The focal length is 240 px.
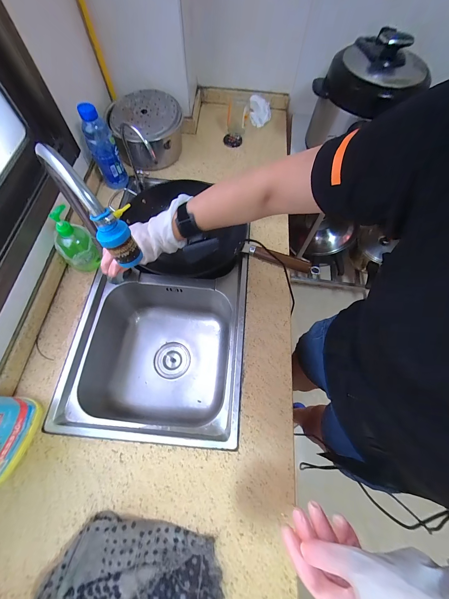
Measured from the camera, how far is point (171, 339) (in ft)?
2.594

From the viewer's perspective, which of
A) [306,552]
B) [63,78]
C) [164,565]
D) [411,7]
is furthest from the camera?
[63,78]

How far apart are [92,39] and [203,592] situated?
4.284 ft

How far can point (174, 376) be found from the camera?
29.37 inches

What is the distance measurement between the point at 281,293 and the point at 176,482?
0.461 meters

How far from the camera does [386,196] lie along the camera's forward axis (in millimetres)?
299

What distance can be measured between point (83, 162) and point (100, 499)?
2.793 feet

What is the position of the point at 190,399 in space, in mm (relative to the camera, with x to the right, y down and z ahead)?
(-100, 291, 710)

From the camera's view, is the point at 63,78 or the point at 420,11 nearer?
the point at 420,11

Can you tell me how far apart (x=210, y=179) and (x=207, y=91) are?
18.96 inches

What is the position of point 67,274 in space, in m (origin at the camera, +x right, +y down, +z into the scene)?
(-0.410, -0.066, 0.635)

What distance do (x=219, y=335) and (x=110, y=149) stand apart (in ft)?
2.019

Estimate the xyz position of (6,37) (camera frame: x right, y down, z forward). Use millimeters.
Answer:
(-415, -500, 463)

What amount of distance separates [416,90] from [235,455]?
3.195 ft

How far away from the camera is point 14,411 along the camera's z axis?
0.405 m

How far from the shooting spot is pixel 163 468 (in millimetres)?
467

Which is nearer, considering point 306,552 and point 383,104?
point 306,552

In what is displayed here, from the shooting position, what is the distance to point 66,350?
55.7cm

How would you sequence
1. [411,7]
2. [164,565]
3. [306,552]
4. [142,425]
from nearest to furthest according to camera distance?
[306,552], [164,565], [142,425], [411,7]

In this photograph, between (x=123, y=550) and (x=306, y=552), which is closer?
(x=306, y=552)

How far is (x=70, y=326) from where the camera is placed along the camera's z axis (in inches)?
22.67

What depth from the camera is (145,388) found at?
72.7cm

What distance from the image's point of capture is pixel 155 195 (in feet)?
2.472
